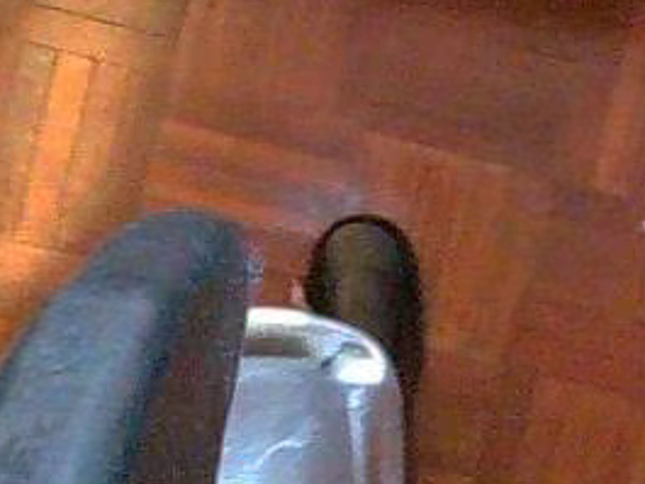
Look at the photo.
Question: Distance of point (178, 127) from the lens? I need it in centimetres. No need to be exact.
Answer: 68 cm

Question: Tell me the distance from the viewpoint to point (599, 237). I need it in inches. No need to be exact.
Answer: 25 in

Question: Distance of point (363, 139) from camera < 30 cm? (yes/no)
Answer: No

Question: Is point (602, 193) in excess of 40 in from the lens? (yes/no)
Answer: No

